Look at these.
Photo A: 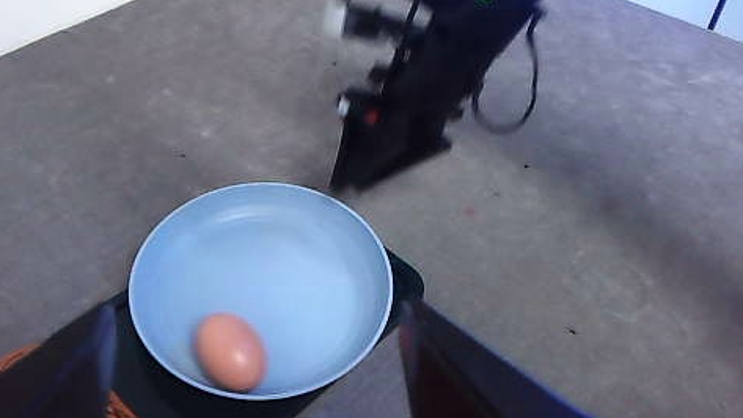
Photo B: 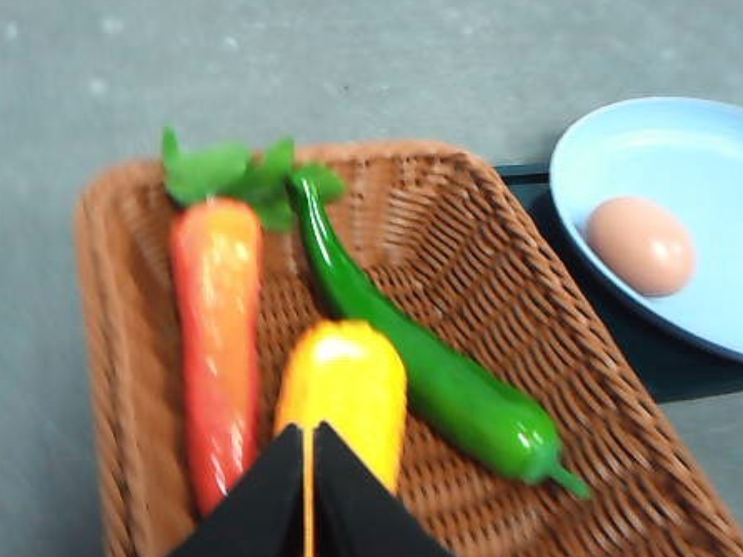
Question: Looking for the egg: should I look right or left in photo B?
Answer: right

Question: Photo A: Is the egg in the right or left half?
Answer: left

